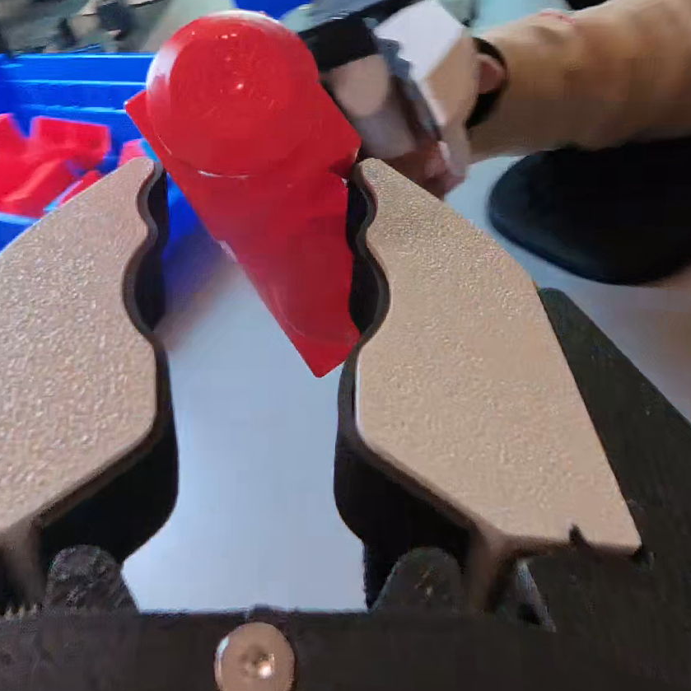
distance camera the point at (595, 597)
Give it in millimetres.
67 mm or so.
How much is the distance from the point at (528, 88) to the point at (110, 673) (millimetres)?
I get 393 mm.
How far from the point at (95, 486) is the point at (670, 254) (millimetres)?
379 mm or so.
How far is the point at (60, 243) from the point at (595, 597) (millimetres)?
I'd say 79 mm.
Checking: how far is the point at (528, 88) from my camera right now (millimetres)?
Its depth is about 382 mm.
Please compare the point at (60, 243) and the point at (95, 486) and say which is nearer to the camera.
That's the point at (95, 486).
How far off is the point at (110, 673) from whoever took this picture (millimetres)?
I'd say 53 mm.
